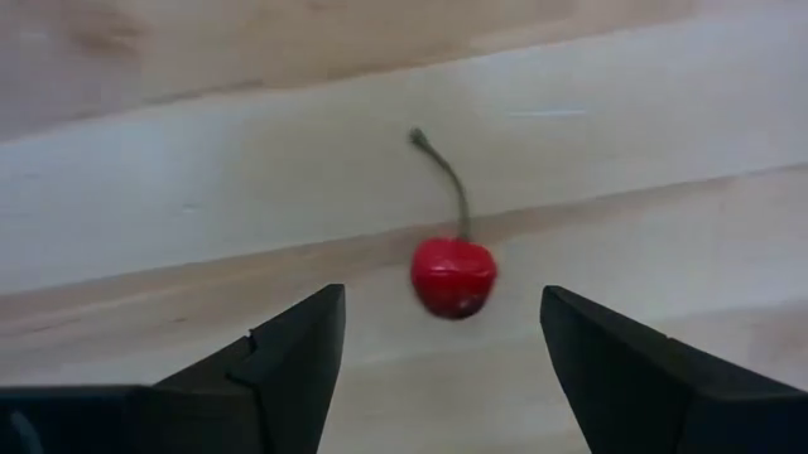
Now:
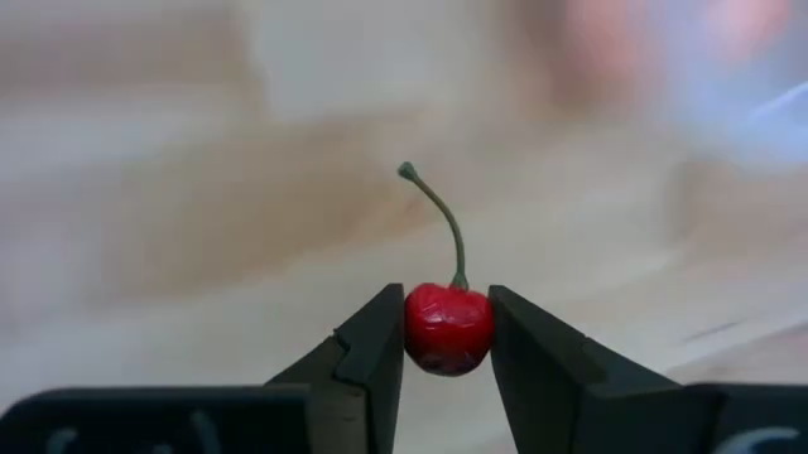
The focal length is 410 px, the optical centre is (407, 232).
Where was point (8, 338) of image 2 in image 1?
[154, 104]
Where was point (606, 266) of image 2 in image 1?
out of view
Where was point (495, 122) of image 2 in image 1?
out of view
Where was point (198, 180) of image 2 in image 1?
out of view
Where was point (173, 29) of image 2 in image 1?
out of view
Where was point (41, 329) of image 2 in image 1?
[187, 97]
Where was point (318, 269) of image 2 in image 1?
[520, 55]
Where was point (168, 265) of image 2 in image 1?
[334, 26]
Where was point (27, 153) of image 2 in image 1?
out of view
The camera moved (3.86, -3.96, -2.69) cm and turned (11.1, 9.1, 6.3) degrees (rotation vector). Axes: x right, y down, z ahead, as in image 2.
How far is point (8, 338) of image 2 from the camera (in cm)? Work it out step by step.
In image 1: (154, 104)
Lens distortion: small
Corrected for the turn = (154, 104) rotated by (-11.1, -9.1, -6.3) degrees = (56, 211)
Shift in y = 211 - 338 = -127 px
Pixels from centre = 211 - 232 = -21 px
Depth = (focal length * move down - pixels from centre * move ahead) / shift = (410 * (-3.96) - (-21) * (-2.69)) / (-127) = (-1623.6 - 56.49) / (-127) = -1680.09 / (-127) = 13.2 cm
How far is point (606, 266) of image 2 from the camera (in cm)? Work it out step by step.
In image 1: out of view, so can't triangulate
Estimated depth ≈ 16.4 cm
